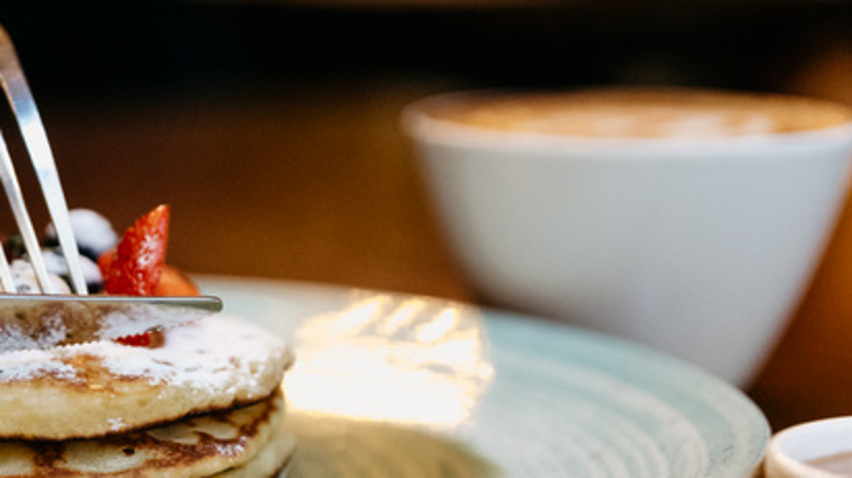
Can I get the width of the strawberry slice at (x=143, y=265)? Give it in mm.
18 mm
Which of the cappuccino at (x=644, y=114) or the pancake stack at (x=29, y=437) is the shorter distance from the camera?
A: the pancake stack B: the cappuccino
A
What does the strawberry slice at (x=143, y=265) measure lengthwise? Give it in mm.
27 mm
